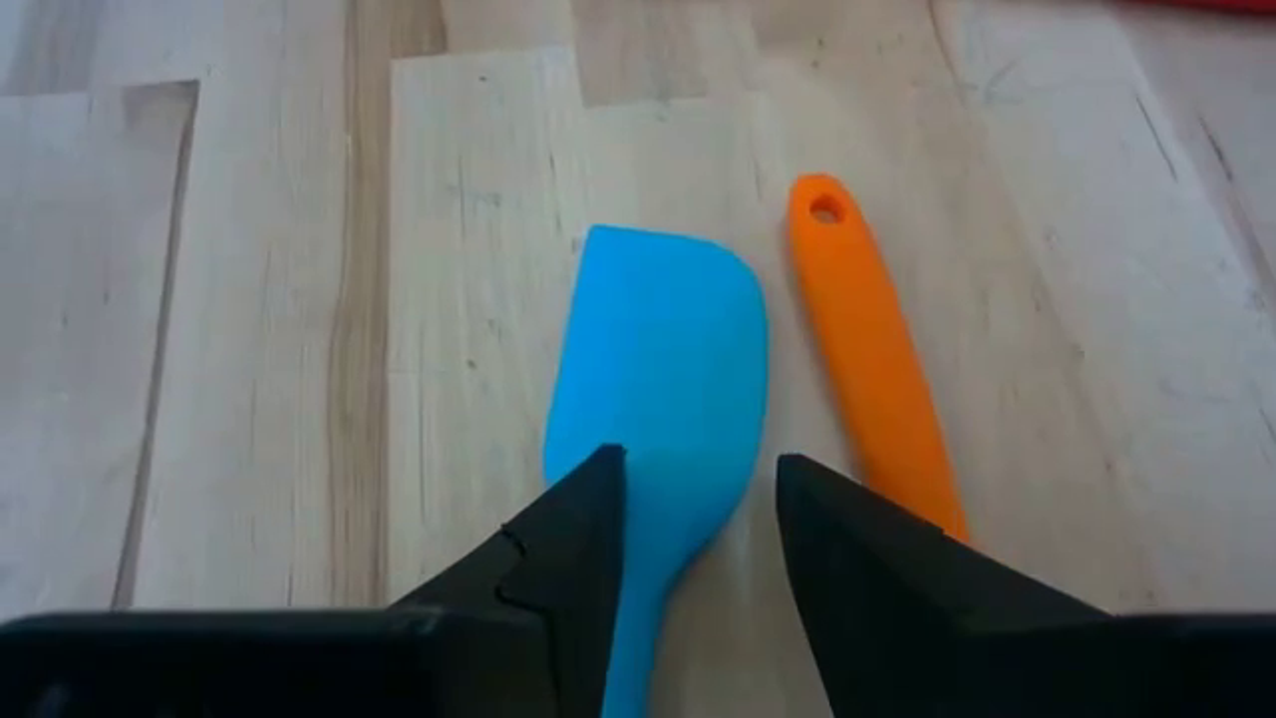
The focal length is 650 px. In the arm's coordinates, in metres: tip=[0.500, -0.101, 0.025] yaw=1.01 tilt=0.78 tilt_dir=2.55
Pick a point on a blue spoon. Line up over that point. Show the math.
Blue spoon: at (662, 365)
Going straight down, the gripper lands at: (702, 480)
Gap right in the image ≈ -0.006 m
Gap up in the image ≈ 0.021 m
Image right, in the arm's axes = (cos(yaw), sin(yaw)) = (cos(1.01), sin(1.01)) = (0.532, 0.847)
Image up, in the arm's axes = (-sin(yaw), cos(yaw)) = (-0.847, 0.532)
Move = gap right × image right + gap up × image up = -0.006 × (0.532, 0.847) + 0.021 × (-0.847, 0.532) = (-0.021, 0.006) m
Goal = tip + move = (0.500, -0.101) + (-0.021, 0.006) = (0.479, -0.095) m
Length of the move = √((-0.021)² + 0.006²) = 0.022 m
Lined up to begin with (within 0.02 m)? 0.022 ≥ 0.02, so no
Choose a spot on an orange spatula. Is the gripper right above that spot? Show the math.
Orange spatula: at (844, 278)
Going straight down, the gripper lands at: (702, 480)
Gap right in the image ≈ 0.028 m
Gap up in the image ≈ 0.038 m
Image right, in the arm's axes = (cos(yaw), sin(yaw)) = (cos(1.01), sin(1.01)) = (0.532, 0.847)
Image up, in the arm's axes = (-sin(yaw), cos(yaw)) = (-0.847, 0.532)
Move = gap right × image right + gap up × image up = 0.028 × (0.532, 0.847) + 0.038 × (-0.847, 0.532) = (-0.017, 0.044) m
Goal = tip + move = (0.500, -0.101) + (-0.017, 0.044) = (0.483, -0.057) m
Length of the move = √((-0.017)² + 0.044²) = 0.047 m
Lined up (within 0.02 m)? 0.047 ≥ 0.02, so no
